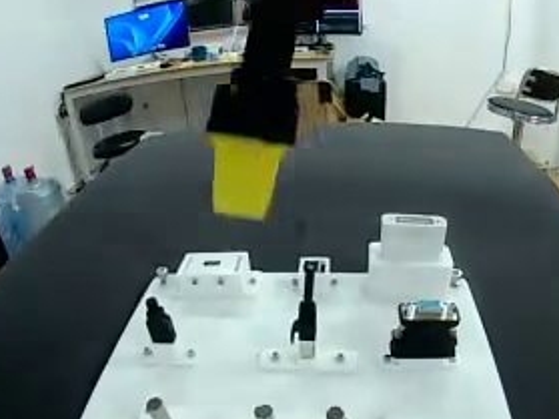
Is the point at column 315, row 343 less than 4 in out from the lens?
No.
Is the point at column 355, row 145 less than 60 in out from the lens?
Yes.
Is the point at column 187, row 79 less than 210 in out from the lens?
Yes.
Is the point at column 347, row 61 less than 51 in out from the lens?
No.
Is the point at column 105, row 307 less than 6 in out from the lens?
No.
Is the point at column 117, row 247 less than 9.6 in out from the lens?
No.
